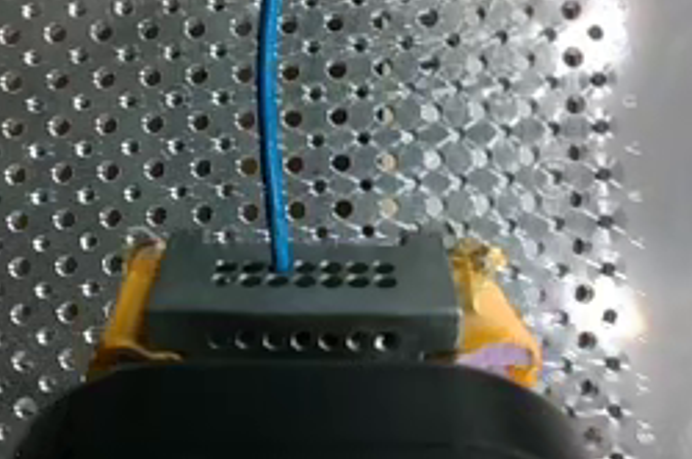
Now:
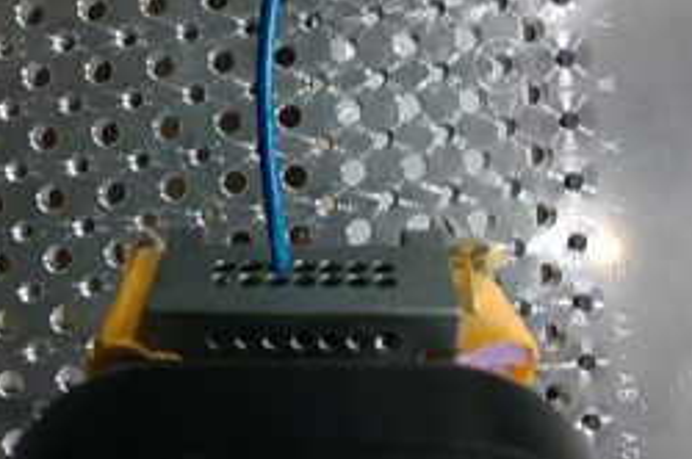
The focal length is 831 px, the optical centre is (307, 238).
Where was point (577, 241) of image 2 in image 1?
[609, 316]
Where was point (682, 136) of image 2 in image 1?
out of view
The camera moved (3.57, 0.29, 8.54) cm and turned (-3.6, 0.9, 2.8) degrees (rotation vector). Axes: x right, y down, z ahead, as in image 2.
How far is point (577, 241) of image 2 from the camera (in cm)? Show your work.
In image 1: (609, 316)
Lens distortion: small
With the camera's turn undone = (609, 316) rotated by (3.6, -0.9, -2.8) degrees = (595, 249)
Shift in x = 595 − 577 = 18 px
Pixels from centre = 595 − 307 = 288 px
Depth = (focal length × move right − pixels from centre × move ahead) ÷ shift = (831 × 3.57 − 288 × 8.54) ÷ 18 = (2966.67 − 2459.52) ÷ 18 = 507.15 ÷ 18 = 28.2 cm
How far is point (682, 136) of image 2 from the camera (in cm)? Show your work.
In image 1: out of view, so can't triangulate
Depth ≈ 28.3 cm
